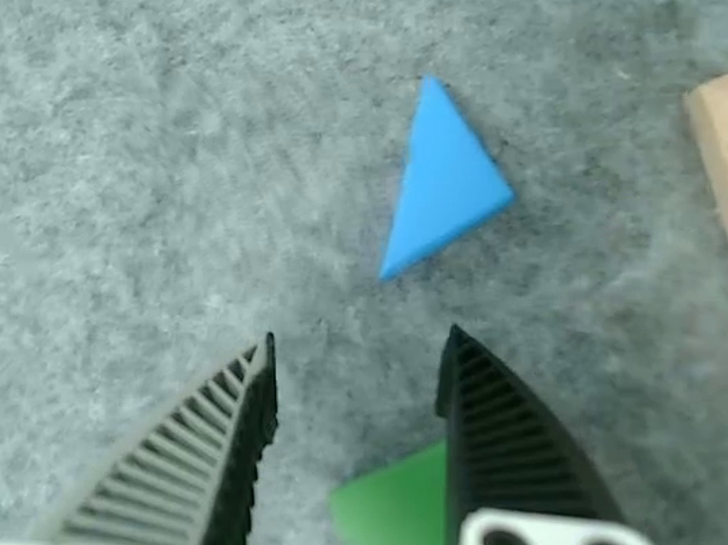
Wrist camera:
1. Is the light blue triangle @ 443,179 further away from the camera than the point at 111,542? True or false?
true
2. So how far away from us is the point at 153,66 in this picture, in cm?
It's about 15.7 cm away.
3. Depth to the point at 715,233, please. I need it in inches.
Depth: 5.3 in.
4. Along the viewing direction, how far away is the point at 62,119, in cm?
It's 15.8 cm away.
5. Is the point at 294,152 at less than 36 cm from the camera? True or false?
true
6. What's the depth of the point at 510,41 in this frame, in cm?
Roughly 15.0 cm.
